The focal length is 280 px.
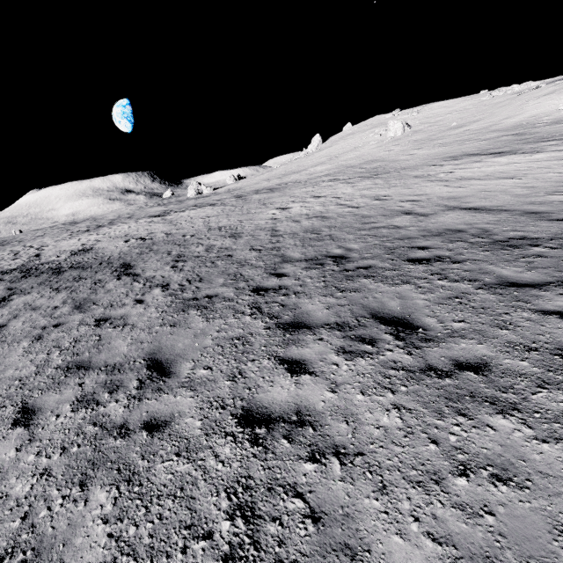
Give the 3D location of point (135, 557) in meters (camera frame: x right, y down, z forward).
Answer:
(-1.20, 2.27, 2.31)

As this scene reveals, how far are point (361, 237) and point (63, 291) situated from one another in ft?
36.9

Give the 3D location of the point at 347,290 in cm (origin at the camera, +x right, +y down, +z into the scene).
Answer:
(149, 21, 632)

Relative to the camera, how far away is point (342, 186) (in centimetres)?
2270

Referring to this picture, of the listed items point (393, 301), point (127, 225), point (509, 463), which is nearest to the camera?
point (509, 463)

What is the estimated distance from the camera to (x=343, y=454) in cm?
282

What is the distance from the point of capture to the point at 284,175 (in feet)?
157

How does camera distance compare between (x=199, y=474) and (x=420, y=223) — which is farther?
(x=420, y=223)

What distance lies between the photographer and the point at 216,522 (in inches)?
96.2

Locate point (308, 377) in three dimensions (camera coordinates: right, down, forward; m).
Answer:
(0.37, 1.34, 3.93)

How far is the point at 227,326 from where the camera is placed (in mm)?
5738

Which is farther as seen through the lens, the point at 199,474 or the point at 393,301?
the point at 393,301

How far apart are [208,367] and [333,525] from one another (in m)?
2.87

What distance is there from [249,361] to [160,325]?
2.92 meters

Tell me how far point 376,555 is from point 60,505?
304 cm

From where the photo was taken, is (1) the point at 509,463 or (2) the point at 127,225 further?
(2) the point at 127,225

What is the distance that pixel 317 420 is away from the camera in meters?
3.24

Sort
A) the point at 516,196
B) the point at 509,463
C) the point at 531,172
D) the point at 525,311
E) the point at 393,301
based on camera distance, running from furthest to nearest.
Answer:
the point at 531,172, the point at 516,196, the point at 393,301, the point at 525,311, the point at 509,463

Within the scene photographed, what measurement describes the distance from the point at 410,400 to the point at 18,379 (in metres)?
6.71

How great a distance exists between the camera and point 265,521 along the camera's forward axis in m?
2.39

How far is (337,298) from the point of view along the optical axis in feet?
19.8

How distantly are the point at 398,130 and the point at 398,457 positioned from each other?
161 ft

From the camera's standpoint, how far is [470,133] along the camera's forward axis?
97.7 feet
